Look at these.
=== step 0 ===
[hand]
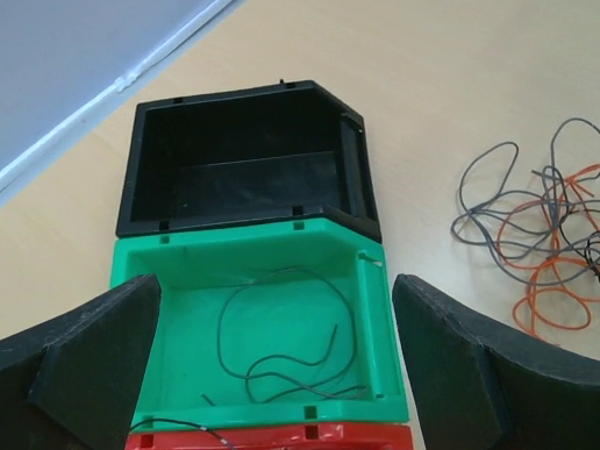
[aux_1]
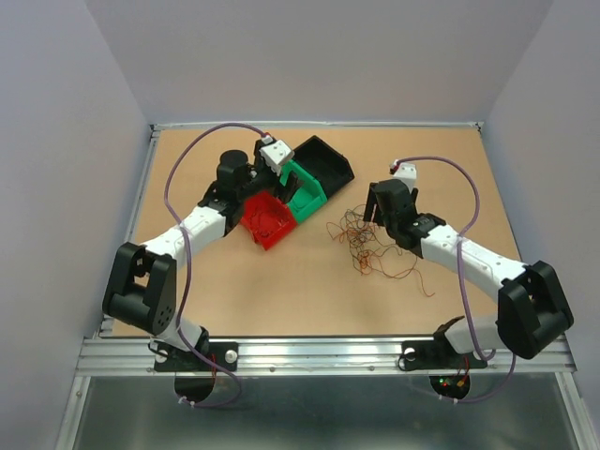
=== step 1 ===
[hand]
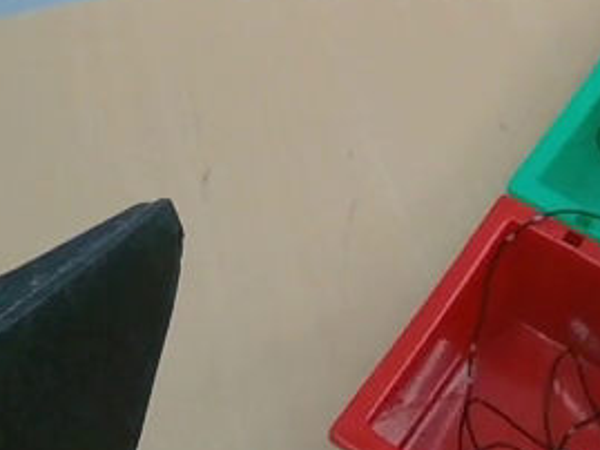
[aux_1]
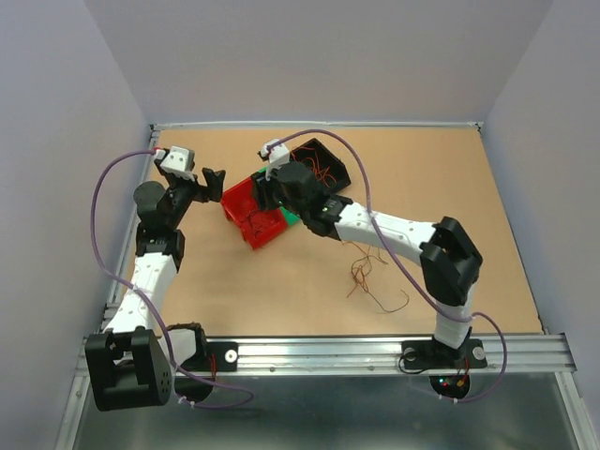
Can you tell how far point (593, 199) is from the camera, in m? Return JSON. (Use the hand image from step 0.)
{"estimate_m": 0.359}
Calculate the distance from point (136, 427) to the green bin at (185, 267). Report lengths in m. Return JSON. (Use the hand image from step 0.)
{"estimate_m": 0.112}
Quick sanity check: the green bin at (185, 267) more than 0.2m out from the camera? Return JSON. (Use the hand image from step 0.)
{"estimate": true}
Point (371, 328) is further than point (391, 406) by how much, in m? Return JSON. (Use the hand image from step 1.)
{"estimate_m": 0.089}
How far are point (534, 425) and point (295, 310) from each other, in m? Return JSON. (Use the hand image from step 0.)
{"estimate_m": 0.279}
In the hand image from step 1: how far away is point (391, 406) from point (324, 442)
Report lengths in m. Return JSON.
{"estimate_m": 0.074}
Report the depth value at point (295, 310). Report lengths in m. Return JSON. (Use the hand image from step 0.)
{"estimate_m": 0.339}
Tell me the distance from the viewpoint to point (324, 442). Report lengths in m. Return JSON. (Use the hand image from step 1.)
{"estimate_m": 0.385}
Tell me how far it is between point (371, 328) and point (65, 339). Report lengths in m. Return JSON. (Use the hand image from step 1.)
{"estimate_m": 0.304}
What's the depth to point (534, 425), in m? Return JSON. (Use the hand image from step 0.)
{"estimate_m": 0.065}
